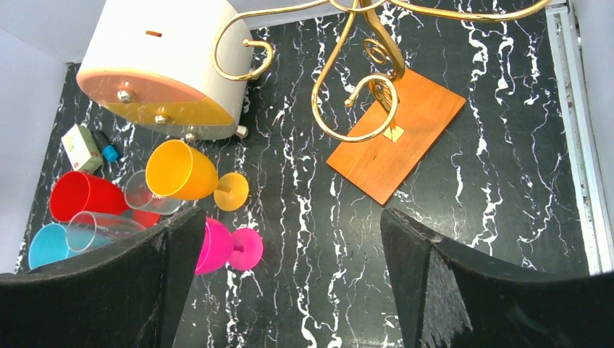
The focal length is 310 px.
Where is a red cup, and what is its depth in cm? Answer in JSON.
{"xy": [80, 188], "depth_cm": 53.4}
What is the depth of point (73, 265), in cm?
7.8
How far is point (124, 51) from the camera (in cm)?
41.1
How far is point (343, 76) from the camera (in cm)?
58.7
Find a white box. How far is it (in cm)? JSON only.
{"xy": [77, 141], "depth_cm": 71.2}
